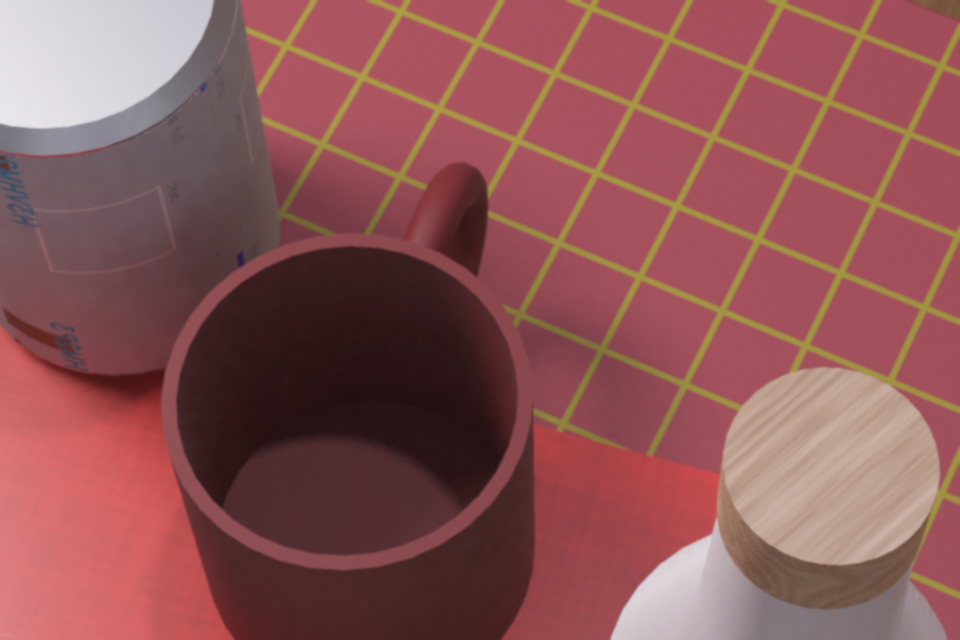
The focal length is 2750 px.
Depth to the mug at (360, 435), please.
636 mm.
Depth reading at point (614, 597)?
621 mm.
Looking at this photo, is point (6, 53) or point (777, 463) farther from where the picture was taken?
Point (6, 53).
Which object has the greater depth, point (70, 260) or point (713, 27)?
Point (713, 27).
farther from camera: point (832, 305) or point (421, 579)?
Point (832, 305).
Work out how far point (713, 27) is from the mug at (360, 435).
143 mm.
